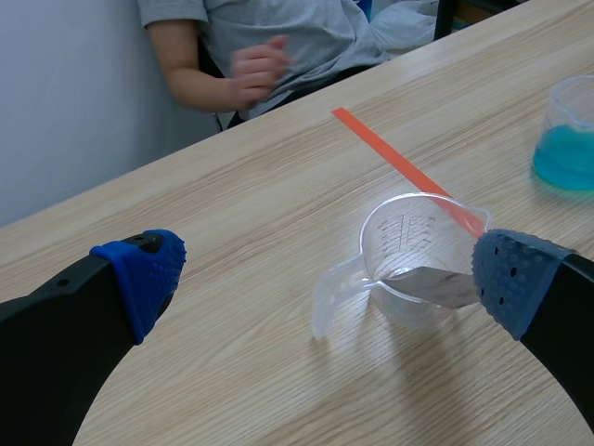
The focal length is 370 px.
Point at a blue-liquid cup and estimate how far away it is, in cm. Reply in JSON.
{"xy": [563, 155], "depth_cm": 35.3}
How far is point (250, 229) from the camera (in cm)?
41.1
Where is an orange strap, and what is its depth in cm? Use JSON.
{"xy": [469, 222], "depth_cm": 27.9}
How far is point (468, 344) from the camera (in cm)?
29.9
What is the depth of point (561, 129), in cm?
34.0
